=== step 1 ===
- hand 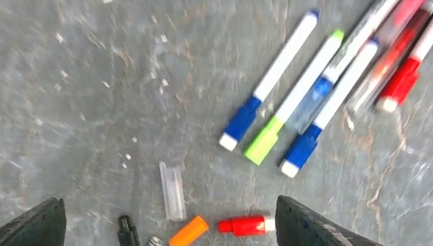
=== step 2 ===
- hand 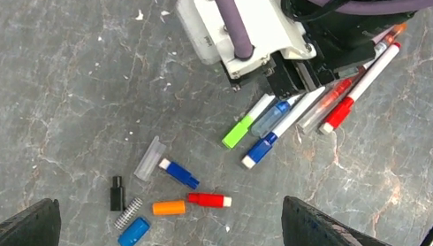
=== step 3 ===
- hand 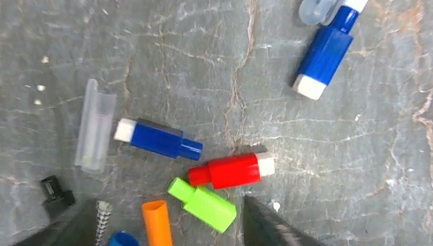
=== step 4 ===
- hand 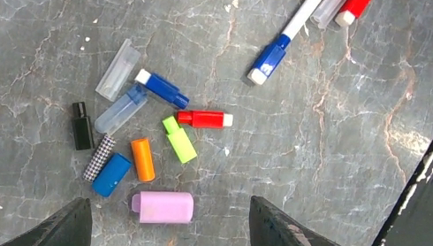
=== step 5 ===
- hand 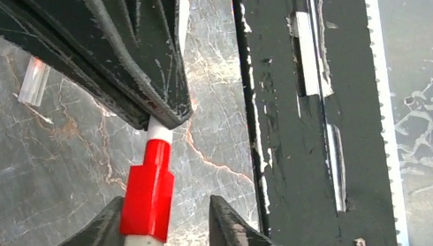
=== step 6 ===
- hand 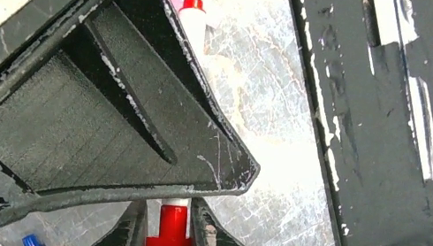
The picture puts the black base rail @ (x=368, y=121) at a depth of 27 cm.
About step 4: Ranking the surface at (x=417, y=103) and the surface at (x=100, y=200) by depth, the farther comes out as the surface at (x=417, y=103).
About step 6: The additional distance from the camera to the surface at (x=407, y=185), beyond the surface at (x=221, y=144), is 15 cm.
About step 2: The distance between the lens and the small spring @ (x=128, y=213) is 35 cm.
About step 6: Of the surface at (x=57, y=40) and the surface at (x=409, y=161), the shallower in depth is the surface at (x=57, y=40).
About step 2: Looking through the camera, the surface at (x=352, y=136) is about 38 cm away.
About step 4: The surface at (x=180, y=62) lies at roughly 28 cm from the camera.
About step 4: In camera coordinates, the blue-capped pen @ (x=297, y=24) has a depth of 30 cm.
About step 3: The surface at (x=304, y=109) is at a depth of 19 cm.
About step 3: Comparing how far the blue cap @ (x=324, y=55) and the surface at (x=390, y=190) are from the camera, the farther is the surface at (x=390, y=190).
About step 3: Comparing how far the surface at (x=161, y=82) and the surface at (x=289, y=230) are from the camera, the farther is the surface at (x=161, y=82).
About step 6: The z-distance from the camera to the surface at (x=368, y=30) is 27 cm.
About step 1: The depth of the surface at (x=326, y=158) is 29 cm.
